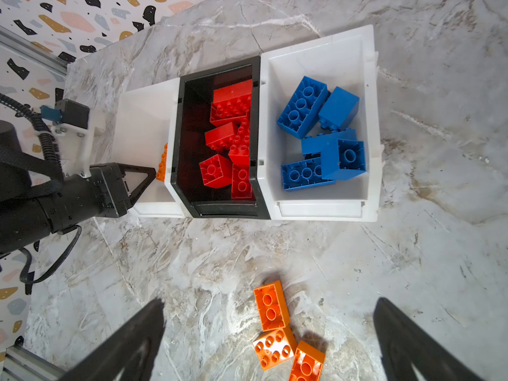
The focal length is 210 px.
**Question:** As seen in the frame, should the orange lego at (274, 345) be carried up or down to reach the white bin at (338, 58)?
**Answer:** up

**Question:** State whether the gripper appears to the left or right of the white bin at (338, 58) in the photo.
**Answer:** left

